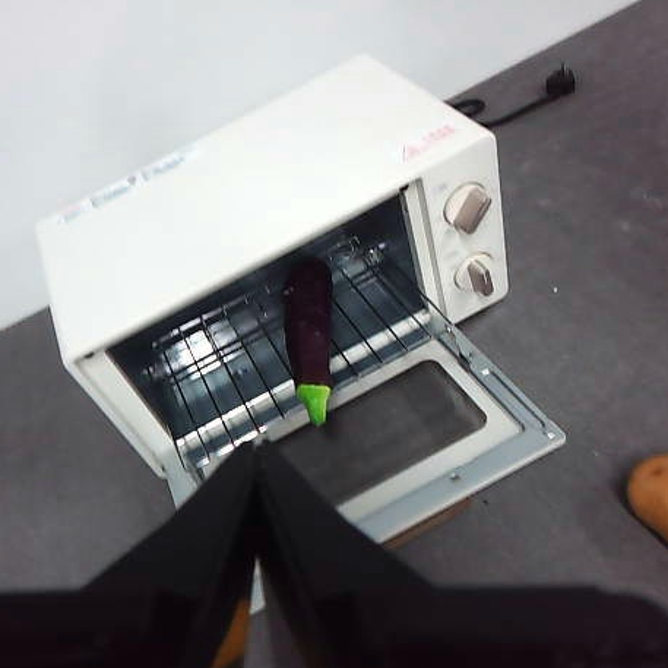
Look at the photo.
For alignment with the eggplant at pixel x=309, y=316, what lateral step should the arm take? 4.4 cm right, approximately.
How far away along the pointing direction is the eggplant at pixel x=309, y=316 from the gripper fingertips? It's 41.5 cm.
